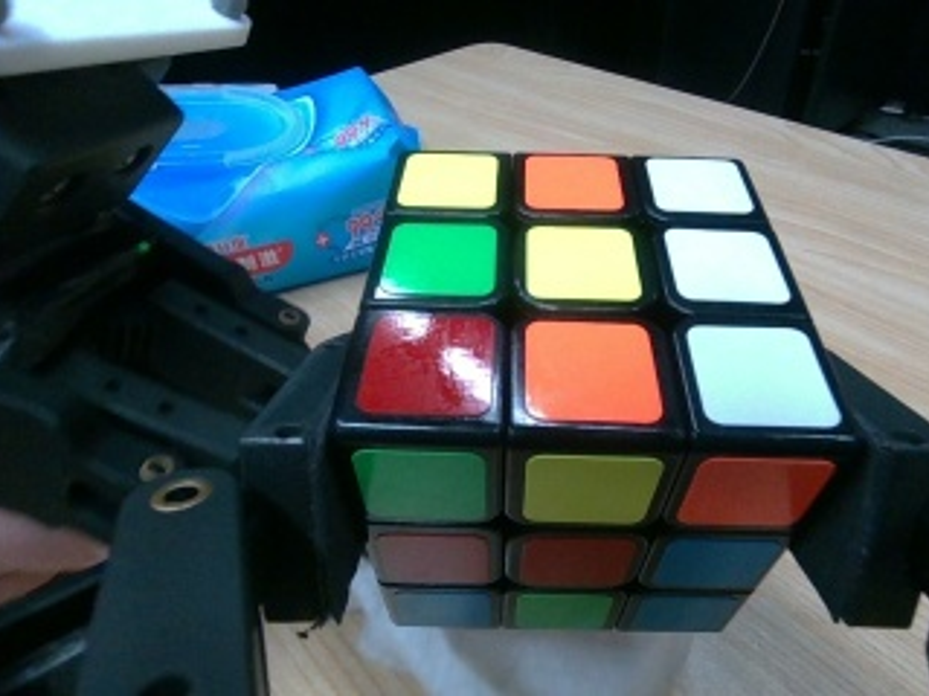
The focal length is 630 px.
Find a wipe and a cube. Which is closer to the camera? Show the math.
Wipe: pixel (526, 659), depth ≈ 13.8 cm
Cube: pixel (584, 349), depth ≈ 7.7 cm
Depths: 7.7 < 13.8
Answer: cube
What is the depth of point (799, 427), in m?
0.07
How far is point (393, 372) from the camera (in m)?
0.07
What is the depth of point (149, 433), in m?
0.11
